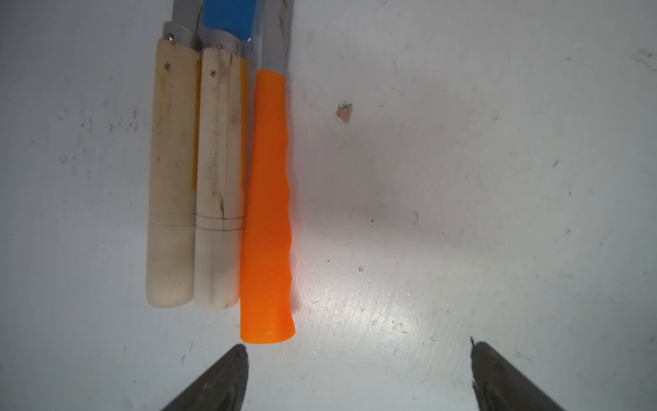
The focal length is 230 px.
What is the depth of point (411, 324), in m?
0.169
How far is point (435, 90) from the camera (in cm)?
14.3
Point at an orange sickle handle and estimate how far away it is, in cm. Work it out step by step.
Pixel: (265, 276)
Opposite edges: (263, 70), (268, 342)
Span in the image = sqrt((268 - 263)^2 + (342 - 70)^2) = 272 px
Real span ≈ 14.9 cm
Depth = focal length * real span / span in the image = 230 * 14.9 / 272 = 12.6 cm
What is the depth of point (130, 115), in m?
0.139
